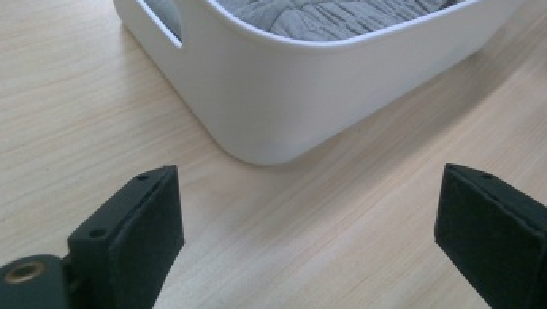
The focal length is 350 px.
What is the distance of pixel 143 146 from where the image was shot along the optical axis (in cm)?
19.4

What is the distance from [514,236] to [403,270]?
121mm

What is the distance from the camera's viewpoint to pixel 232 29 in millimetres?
118

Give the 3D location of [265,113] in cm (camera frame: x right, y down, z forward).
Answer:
(-0.3, -1.8, 15.1)

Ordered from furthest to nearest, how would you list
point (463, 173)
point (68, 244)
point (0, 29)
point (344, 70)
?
point (0, 29) → point (344, 70) → point (463, 173) → point (68, 244)

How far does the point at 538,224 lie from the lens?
0.215 feet

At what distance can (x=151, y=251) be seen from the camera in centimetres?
7.9

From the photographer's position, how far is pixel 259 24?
200 millimetres

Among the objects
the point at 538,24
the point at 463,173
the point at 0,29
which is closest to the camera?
the point at 463,173

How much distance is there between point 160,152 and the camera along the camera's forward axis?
0.19 metres

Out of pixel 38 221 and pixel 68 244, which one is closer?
pixel 68 244

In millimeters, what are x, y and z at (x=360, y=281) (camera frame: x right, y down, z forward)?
(44, 64, 172)

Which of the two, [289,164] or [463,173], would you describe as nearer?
[463,173]

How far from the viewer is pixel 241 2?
0.24 metres

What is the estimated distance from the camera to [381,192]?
204mm

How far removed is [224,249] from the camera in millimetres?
170

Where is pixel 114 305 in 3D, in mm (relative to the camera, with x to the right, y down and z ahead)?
(-30, 29, 64)

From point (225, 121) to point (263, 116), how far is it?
0.03m

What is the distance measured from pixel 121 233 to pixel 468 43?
0.842ft

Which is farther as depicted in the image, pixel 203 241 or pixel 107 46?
pixel 107 46

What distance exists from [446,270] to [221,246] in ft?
0.40

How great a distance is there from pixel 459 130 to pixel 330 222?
12.9cm

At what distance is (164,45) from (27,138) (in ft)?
0.29
